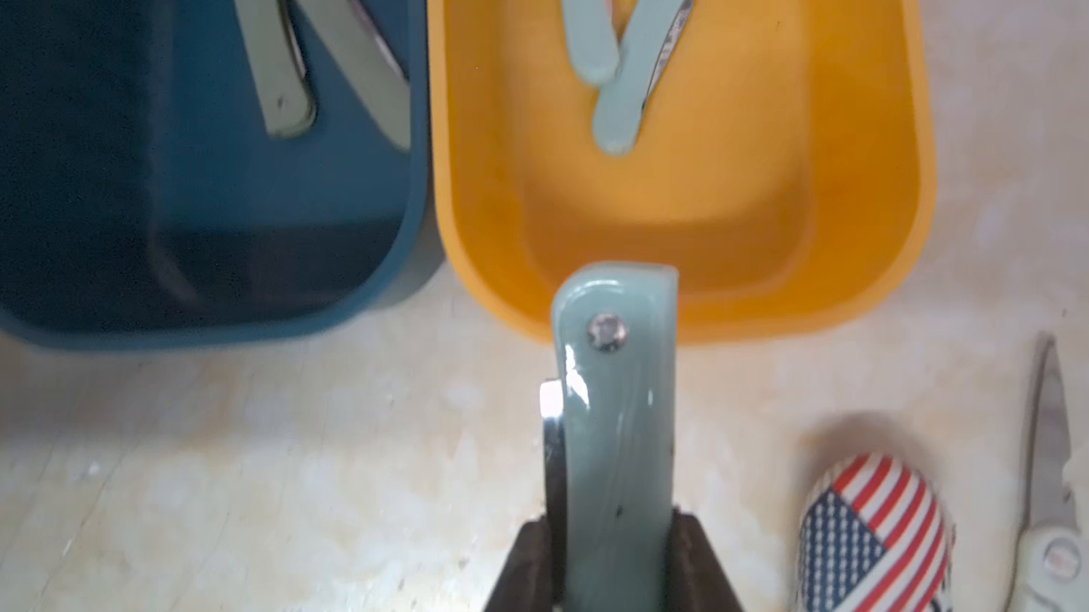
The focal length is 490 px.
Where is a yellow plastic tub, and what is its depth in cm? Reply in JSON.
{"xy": [772, 187], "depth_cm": 22.5}
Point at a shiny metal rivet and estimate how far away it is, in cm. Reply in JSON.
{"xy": [608, 332], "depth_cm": 8.4}
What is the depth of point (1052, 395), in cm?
21.6
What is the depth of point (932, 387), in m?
0.220
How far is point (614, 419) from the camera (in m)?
0.085
